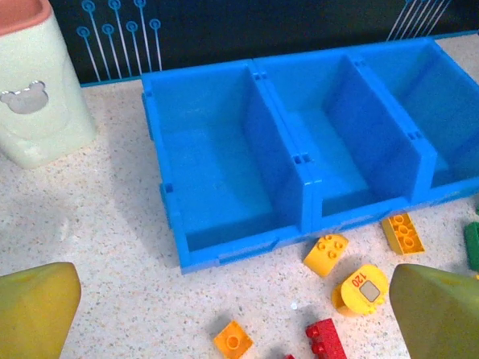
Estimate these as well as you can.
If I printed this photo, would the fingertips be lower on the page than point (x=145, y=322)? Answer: No.
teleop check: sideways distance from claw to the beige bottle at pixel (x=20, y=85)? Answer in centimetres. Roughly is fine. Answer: 23 cm left or so.
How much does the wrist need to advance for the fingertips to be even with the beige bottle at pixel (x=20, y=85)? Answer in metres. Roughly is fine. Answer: I'd say 0.27 m.
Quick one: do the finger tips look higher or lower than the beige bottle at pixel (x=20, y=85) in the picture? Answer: In the picture, the finger tips appear lower than the beige bottle at pixel (x=20, y=85).
